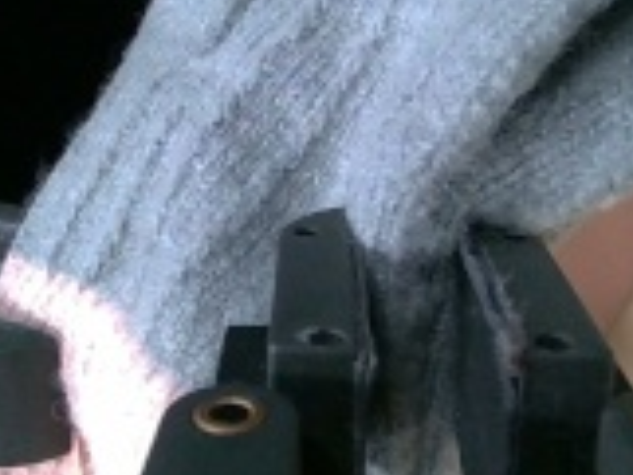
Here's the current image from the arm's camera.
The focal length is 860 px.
Work out how far point [344, 249] is from the camera's viewpoint.
Answer:
9.4 cm
Work out how far point [143, 92] is from the camera's viewpoint.
Answer:
14.5 cm
Work out how far point [155, 300] is from the camera's viewpoint.
Answer:
11.7 cm
Work out how far point [355, 68] is from the camera's viewpoint.
Answer:
12.3 cm
Work out how far point [493, 449] is from the camera's viewpoint.
Answer:
8.0 cm
Work out how far point [520, 217] is from the camera's viewpoint.
Answer:
9.8 cm
camera to point [155, 182] distance pls
Answer:
12.7 cm
